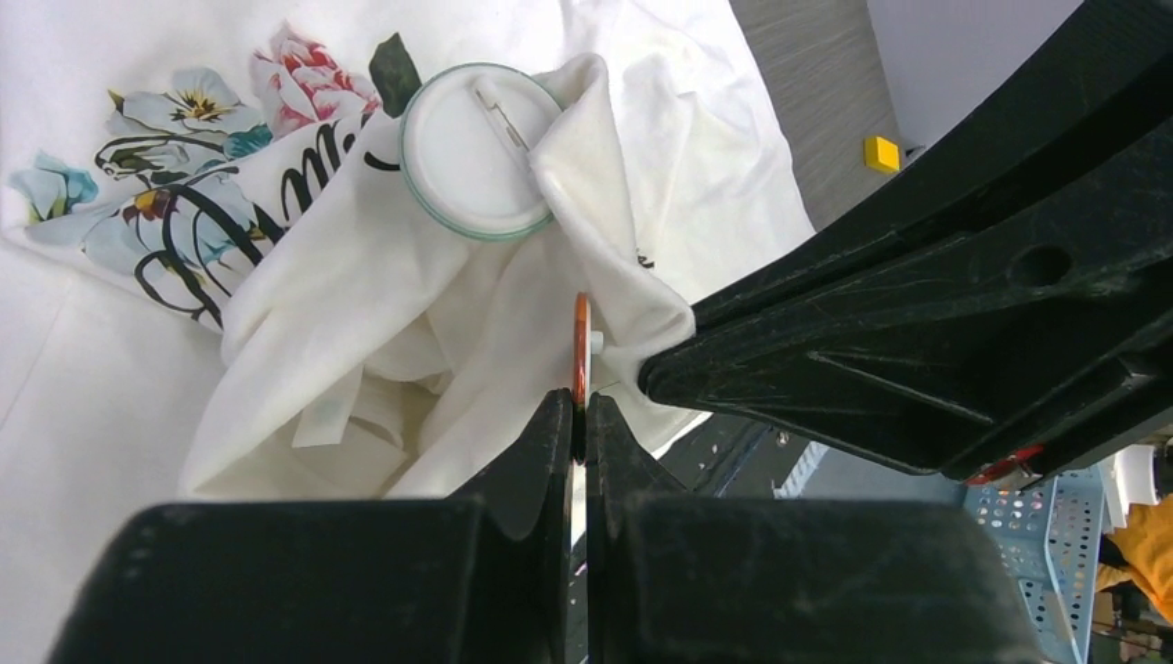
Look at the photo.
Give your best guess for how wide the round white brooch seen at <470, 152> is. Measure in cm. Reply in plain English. About 3.0 cm across.
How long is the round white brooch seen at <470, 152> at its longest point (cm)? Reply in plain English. That's around 4.3 cm.
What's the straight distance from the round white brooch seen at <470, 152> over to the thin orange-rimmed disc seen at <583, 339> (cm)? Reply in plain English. About 5.2 cm, straight-line.
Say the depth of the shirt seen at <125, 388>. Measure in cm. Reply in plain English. It's roughly 18.4 cm from the lens.
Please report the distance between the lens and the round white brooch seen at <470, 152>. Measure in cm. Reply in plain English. The round white brooch seen at <470, 152> sits about 14.1 cm away.
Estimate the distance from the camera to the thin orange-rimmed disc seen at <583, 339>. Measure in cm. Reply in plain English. 13.6 cm or so.
